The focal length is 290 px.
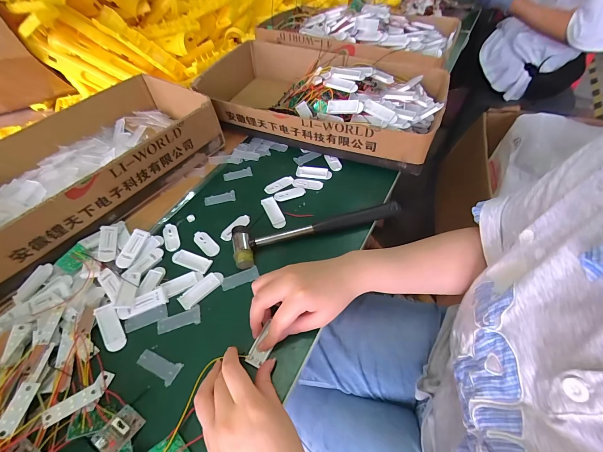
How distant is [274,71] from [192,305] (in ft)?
1.801

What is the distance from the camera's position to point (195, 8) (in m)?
0.683

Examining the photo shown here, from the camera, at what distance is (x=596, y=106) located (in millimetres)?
1794

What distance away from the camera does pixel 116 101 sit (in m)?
0.521

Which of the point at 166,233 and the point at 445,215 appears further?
the point at 445,215

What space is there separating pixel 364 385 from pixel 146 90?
66.3cm

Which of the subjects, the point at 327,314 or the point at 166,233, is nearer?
the point at 327,314

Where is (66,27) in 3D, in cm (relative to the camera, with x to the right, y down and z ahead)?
(-42.2, -35.6, 50.5)

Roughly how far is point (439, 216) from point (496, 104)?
17.17 inches

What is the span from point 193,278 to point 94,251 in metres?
0.145

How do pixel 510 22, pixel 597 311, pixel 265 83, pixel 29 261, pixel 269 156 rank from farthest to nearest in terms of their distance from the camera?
pixel 510 22 → pixel 265 83 → pixel 269 156 → pixel 29 261 → pixel 597 311

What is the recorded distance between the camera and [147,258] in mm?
379

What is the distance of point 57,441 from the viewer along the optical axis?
25.4cm

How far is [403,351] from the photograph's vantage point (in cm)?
43.5

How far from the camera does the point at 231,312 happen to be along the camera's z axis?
336 mm

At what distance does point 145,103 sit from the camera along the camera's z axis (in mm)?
568

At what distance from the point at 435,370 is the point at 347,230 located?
23.1 cm

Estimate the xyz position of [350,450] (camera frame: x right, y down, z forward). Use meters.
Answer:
(0.066, 0.307, 0.388)

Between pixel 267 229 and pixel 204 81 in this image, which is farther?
pixel 204 81

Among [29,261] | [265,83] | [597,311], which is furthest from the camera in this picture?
[265,83]

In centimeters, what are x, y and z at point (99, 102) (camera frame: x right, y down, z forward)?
(-36.1, -22.1, 50.1)

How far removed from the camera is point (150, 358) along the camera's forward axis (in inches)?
11.98

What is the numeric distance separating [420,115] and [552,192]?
25.1cm
